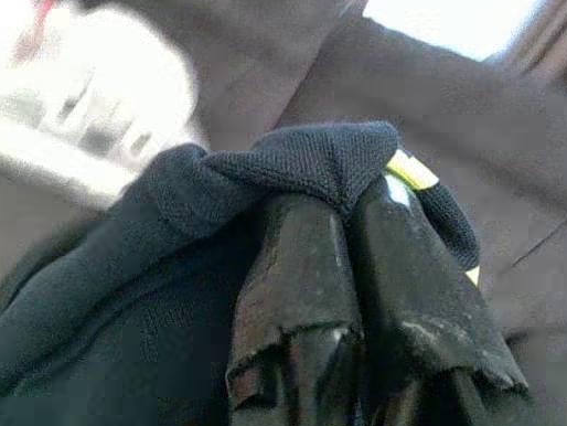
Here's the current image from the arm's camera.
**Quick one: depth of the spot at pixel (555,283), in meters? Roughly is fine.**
about 0.92 m

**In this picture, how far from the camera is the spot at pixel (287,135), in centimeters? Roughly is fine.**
about 9 cm

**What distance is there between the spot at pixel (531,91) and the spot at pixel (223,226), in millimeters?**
about 987 mm

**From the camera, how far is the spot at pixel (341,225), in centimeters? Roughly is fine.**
about 7 cm

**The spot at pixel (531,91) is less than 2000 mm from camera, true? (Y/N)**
Y

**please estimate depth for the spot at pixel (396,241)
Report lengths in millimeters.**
about 66 mm

